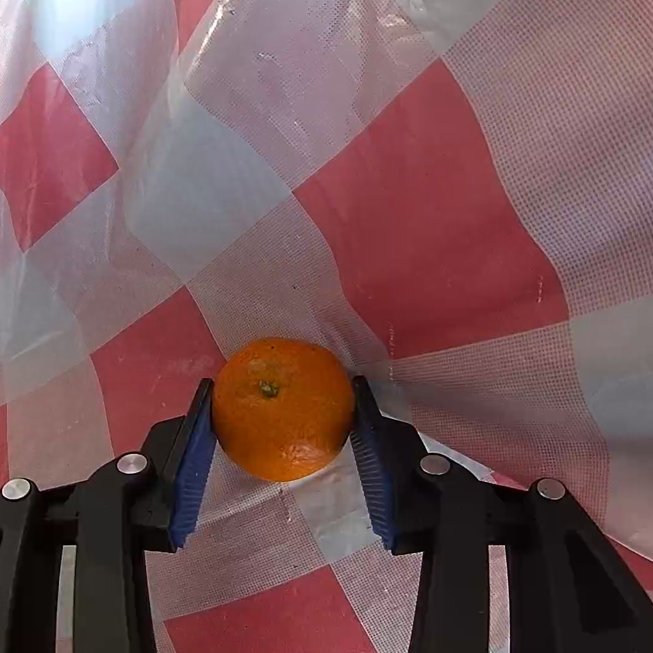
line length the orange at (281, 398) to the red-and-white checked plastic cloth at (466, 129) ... 7 centimetres.
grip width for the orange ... 4 centimetres.
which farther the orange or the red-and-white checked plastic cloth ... The orange.
